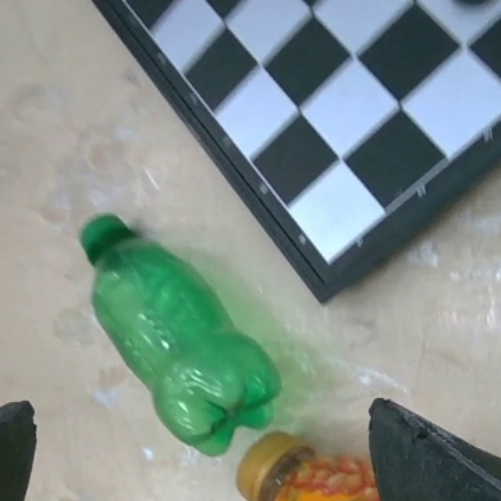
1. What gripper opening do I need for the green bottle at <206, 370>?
around 5.7 centimetres
